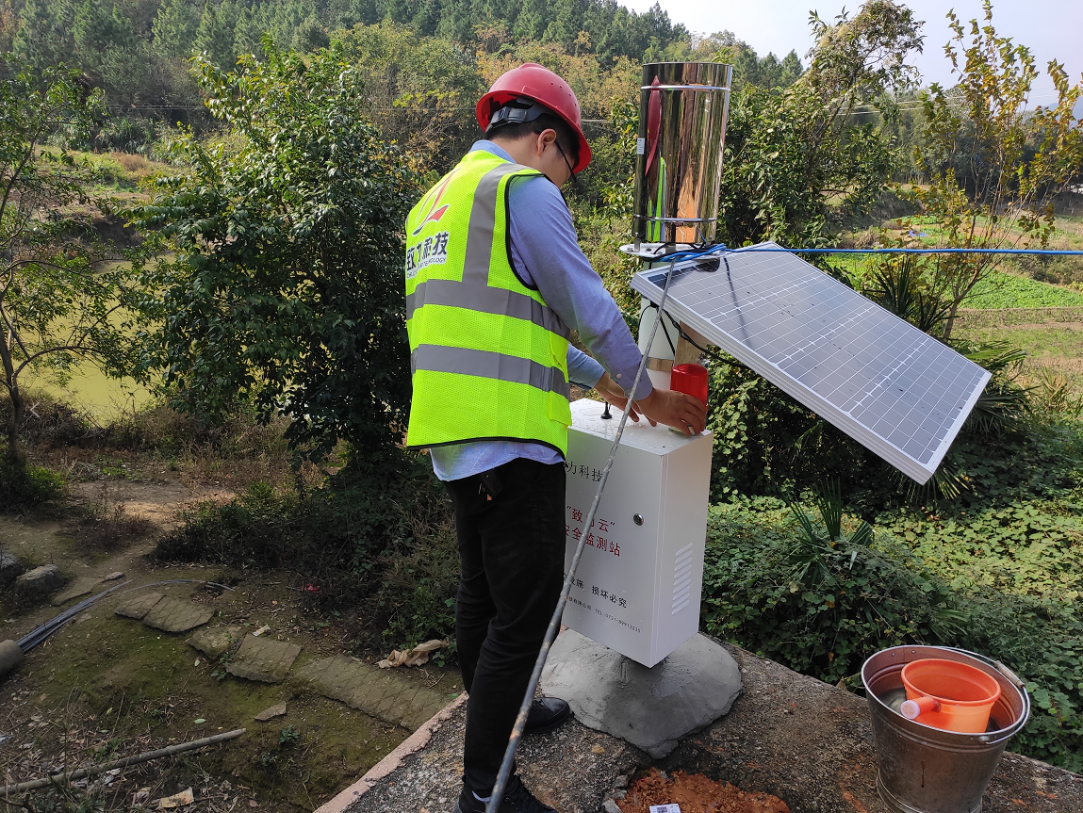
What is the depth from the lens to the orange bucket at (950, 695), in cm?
213.7
